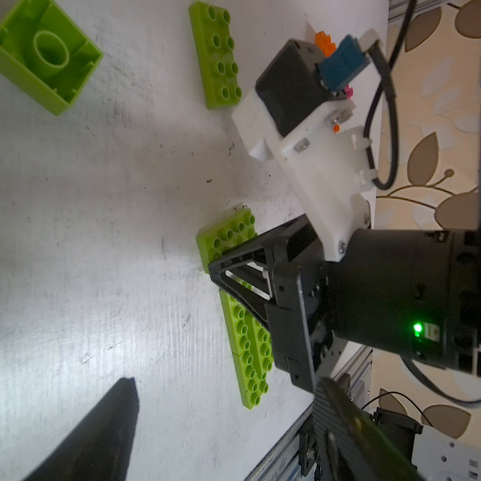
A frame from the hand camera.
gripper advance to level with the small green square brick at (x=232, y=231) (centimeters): 13.9
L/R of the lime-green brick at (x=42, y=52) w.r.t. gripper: left
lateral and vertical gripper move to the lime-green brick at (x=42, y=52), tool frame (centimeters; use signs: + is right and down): [-7.9, -10.3]
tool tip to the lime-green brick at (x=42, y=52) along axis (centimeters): 7.5
